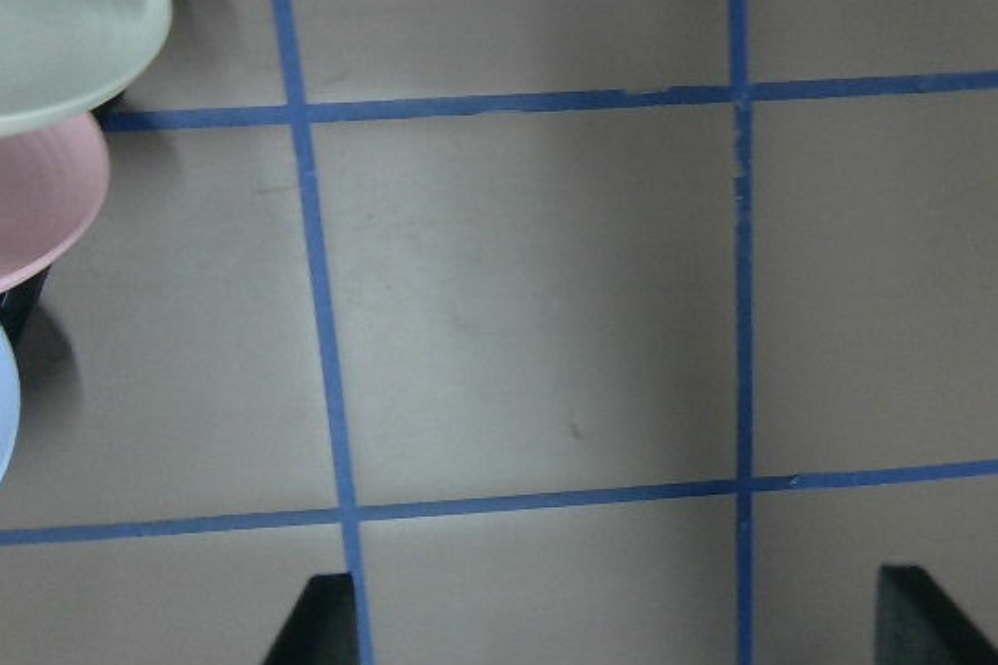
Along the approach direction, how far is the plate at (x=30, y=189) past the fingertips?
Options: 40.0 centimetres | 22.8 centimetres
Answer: 22.8 centimetres
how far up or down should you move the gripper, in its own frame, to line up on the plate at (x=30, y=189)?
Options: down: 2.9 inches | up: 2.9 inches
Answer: up: 2.9 inches
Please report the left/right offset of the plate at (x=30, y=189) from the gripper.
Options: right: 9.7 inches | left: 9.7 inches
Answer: left: 9.7 inches
